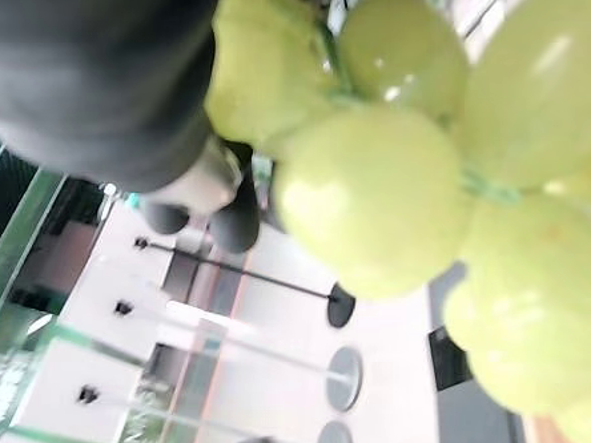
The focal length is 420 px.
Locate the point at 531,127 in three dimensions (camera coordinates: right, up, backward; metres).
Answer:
(0.044, 0.018, -0.087)

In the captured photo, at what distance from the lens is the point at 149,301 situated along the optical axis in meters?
1.44

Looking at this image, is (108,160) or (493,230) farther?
(493,230)

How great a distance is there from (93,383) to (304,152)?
1.39m

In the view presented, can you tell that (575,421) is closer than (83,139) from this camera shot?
No

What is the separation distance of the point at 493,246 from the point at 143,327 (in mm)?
1464

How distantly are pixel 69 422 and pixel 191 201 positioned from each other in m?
1.33

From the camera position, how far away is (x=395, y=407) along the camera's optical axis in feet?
4.78

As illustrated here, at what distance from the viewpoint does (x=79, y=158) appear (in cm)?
6.4

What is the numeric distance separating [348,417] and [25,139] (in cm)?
178.2

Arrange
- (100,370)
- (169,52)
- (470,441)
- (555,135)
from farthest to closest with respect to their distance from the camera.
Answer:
1. (100,370)
2. (470,441)
3. (555,135)
4. (169,52)

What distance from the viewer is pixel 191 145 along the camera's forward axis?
7.7cm

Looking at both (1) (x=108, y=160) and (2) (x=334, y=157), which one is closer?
(1) (x=108, y=160)

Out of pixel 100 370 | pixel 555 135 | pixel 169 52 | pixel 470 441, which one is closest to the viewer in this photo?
pixel 169 52

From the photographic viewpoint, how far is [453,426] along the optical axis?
689 millimetres

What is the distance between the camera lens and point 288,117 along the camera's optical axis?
3.90 inches

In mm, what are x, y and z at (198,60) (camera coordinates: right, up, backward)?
(-15, 25, -63)

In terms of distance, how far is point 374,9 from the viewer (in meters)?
0.10

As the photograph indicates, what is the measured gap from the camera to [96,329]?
1.26 metres

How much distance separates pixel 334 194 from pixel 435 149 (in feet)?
0.07

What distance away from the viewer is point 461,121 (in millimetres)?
98

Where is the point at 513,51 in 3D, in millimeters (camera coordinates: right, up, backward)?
(42, 34, -89)
